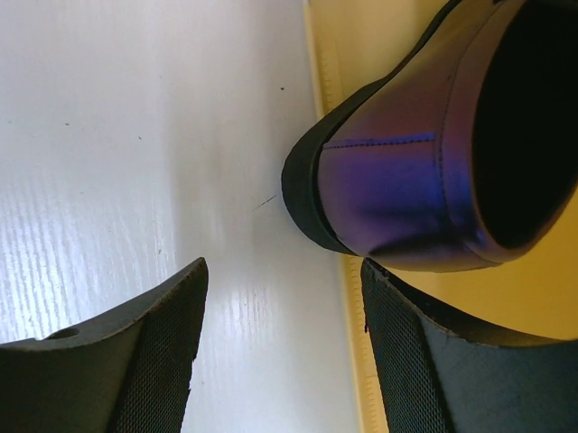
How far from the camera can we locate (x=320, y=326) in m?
0.214

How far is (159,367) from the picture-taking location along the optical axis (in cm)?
9.2

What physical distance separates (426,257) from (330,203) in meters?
0.046

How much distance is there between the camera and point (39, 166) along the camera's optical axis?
0.160 metres

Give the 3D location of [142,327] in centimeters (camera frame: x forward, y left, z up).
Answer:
(8.2, 3.4, -2.6)

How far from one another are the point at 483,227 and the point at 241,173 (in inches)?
4.84

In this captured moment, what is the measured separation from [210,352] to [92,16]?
17.7 cm

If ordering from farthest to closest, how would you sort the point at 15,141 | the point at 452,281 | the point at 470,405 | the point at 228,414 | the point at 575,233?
the point at 575,233 > the point at 452,281 > the point at 228,414 > the point at 15,141 > the point at 470,405

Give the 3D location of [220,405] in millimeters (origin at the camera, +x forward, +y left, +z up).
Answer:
(197, 37, -106)

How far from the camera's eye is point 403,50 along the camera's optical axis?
21.3 centimetres

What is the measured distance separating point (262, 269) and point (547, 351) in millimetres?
163

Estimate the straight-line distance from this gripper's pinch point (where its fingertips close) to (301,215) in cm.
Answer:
4.2

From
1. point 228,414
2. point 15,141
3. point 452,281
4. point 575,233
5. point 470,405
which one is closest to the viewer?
point 470,405

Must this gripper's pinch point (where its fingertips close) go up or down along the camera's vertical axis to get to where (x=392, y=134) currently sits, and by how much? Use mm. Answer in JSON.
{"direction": "up", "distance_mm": 50}

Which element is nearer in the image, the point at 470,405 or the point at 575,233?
the point at 470,405

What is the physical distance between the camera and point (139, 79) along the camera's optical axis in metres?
0.170

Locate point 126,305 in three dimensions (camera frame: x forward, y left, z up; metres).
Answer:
(0.096, 0.044, -0.024)

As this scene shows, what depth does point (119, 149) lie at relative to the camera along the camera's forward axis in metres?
0.170

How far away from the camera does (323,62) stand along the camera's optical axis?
0.648 ft

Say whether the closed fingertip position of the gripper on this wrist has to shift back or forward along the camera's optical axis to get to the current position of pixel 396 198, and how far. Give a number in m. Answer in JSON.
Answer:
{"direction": "back", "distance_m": 0.029}

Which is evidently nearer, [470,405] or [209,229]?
[470,405]

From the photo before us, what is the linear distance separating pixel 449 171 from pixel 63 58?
0.171m

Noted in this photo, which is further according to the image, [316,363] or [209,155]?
[316,363]

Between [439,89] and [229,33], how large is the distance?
0.118m

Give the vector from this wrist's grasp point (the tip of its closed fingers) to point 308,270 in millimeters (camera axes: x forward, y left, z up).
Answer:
(59, -14, -10)

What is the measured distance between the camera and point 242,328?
19.8cm

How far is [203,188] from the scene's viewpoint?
0.185 meters
